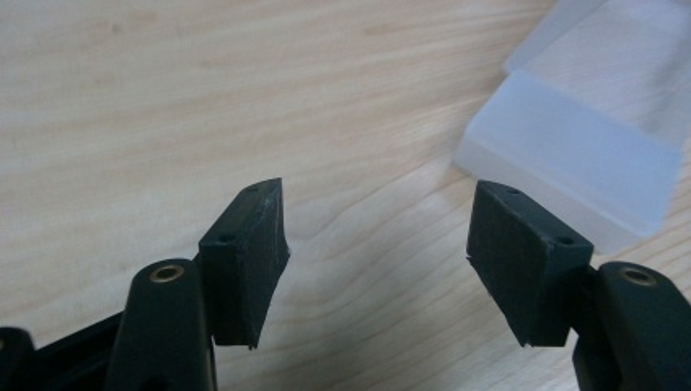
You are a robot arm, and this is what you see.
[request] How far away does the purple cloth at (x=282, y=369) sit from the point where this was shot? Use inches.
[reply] Not in view.
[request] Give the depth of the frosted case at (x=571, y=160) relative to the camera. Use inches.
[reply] 5.2 inches.
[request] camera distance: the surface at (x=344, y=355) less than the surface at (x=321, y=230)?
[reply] Yep.
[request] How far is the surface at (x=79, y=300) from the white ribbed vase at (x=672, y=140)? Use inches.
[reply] No white ribbed vase visible.
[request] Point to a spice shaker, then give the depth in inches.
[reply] No spice shaker in view.
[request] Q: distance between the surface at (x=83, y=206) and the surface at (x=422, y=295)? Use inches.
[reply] 5.4 inches.
